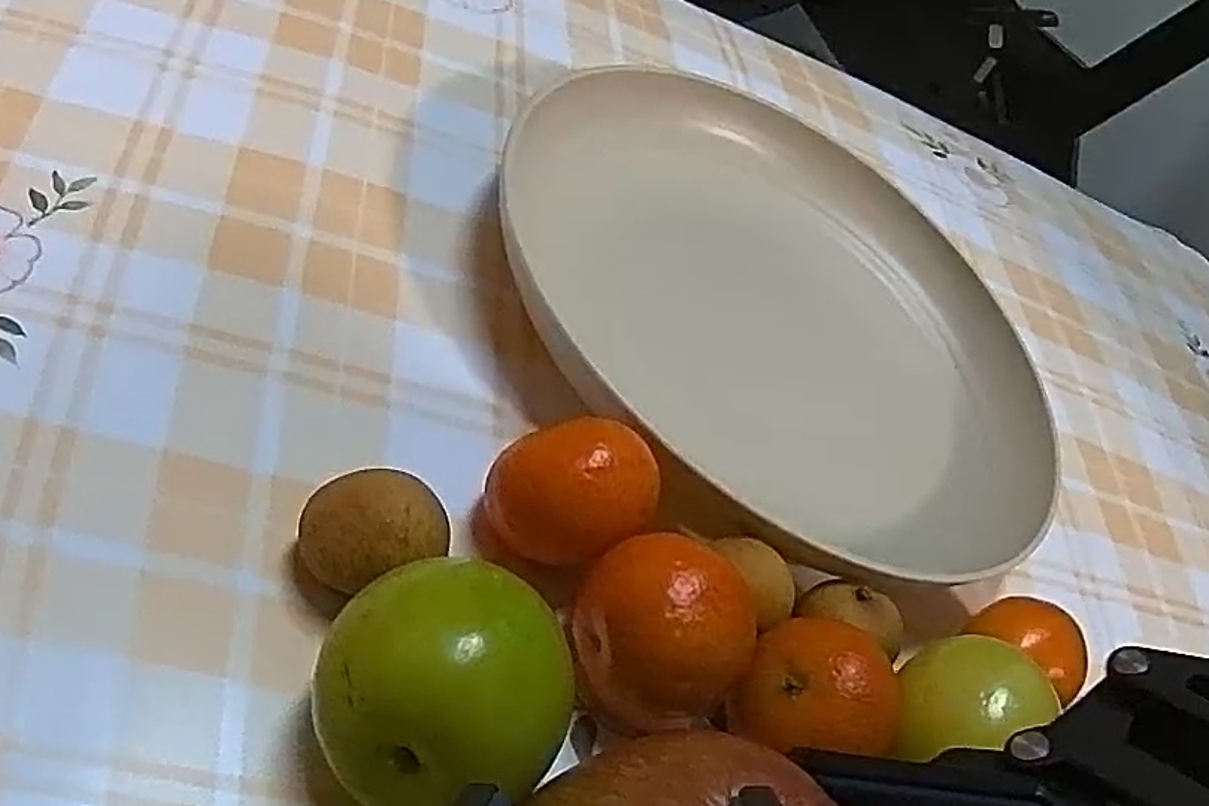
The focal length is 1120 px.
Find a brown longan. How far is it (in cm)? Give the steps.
Pixel: (375, 530)
Opposite edges: (295, 557), (438, 497)
Size in pixels = √((438 - 295)² + (557 - 497)²) = 155 px
Real size ≈ 3.0 cm
Depth = focal length × real size / size in pixels = 1120 × 3.0 / 155 = 21.7 cm
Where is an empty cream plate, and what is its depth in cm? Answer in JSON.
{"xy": [788, 315], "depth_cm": 34.1}
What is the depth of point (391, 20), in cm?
34.0
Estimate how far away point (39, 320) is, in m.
0.217
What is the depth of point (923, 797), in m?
0.186
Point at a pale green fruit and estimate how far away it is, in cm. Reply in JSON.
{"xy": [973, 703], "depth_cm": 23.8}
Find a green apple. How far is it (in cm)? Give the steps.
Pixel: (442, 688)
Opposite edges: (313, 733), (566, 643)
Size in pixels = √((566 - 313)² + (733 - 643)²) = 269 px
Real size ≈ 4.6 cm
Depth = focal length × real size / size in pixels = 1120 × 4.6 / 269 = 19.2 cm
